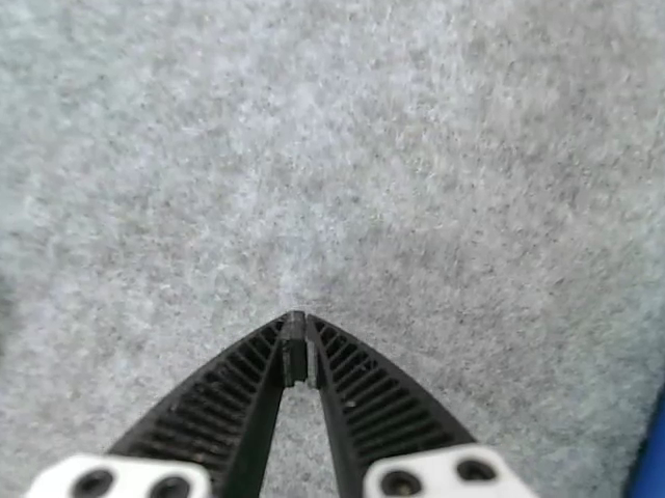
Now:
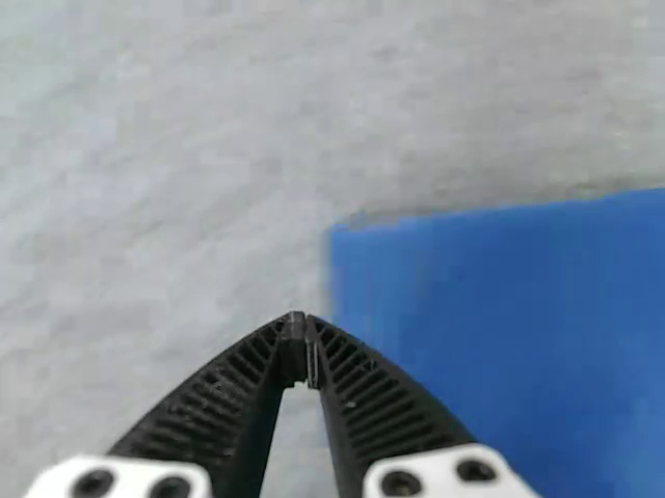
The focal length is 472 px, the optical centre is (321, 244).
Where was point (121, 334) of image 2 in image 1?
[417, 270]
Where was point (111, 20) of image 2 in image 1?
out of view
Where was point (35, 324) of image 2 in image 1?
[327, 216]
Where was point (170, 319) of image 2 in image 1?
[479, 275]
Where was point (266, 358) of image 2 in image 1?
on the gripper
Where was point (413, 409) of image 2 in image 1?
on the gripper
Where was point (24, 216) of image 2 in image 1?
[365, 76]
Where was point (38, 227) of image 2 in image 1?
[376, 98]
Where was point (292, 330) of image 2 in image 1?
on the gripper
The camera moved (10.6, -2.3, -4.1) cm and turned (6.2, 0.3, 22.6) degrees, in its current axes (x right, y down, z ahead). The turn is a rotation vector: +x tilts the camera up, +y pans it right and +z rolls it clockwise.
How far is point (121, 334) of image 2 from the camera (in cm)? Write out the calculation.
In image 1: (417, 270)
Lens distortion: small
Corrected for the turn = (417, 270) rotated by (-6.2, -0.3, -22.6) degrees = (428, 281)
Shift in x = 428 − 121 = 307 px
Pixels from centre = 428 − 321 = 107 px
Depth = (focal length × move right − pixels from centre × move ahead) / shift = (472 × 10.6 − 107 × (-4.1)) / 307 = (5003.2 − (-438.7)) / 307 = 5441.9 / 307 = 17.7 cm
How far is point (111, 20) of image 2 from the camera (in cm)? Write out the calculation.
In image 1: out of view, so can't triangulate
Estimated depth ≈ 18.6 cm
